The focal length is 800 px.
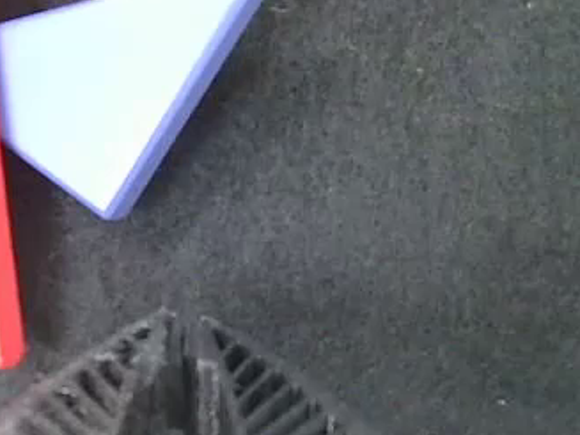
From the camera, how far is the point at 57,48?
11.8 cm

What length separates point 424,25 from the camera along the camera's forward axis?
141 mm

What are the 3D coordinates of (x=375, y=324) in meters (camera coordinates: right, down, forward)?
(0.014, 0.018, 0.138)

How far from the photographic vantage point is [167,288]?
13.6cm

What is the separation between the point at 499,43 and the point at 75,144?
0.074m

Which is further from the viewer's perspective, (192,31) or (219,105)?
(219,105)

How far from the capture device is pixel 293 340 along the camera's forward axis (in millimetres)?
138

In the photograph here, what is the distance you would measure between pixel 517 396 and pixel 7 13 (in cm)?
10.7

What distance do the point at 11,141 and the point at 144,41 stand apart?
1.15 inches

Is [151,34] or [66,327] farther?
[66,327]

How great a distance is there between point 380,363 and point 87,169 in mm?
58

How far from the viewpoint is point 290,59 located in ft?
0.456

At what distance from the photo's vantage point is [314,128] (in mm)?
139

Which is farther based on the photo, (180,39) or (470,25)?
(470,25)

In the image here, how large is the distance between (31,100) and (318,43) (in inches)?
1.95

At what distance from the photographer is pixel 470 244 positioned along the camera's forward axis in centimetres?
13.9

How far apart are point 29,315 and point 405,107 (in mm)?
73

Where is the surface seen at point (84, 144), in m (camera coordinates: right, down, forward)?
(-0.031, -0.011, 0.120)

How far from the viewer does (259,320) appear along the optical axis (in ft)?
0.451

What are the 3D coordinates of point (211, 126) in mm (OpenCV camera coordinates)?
(-13, -15, 137)

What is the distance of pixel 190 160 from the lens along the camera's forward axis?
13.6cm
